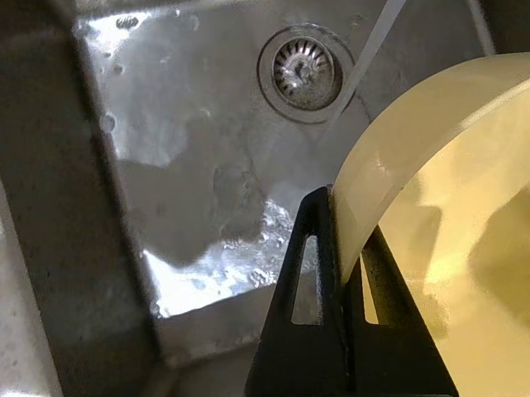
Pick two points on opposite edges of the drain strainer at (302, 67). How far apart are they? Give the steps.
Physical size ≈ 11.8 cm
Opposite edges: (282, 115), (320, 27)
Size in pixels = √((320 − 282)² + (115 − 27)²) = 96 px
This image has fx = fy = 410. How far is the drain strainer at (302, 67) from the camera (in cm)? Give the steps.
Distance = focal length × physical size ÷ size in pixels = 410 × 11.8 ÷ 96 = 50.4 cm
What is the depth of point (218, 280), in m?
0.439
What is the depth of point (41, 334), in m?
0.214
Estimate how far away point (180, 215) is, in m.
0.439
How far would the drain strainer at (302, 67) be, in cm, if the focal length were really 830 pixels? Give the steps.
Distance = focal length × physical size ÷ size in pixels = 830 × 11.8 ÷ 96 = 102.0 cm
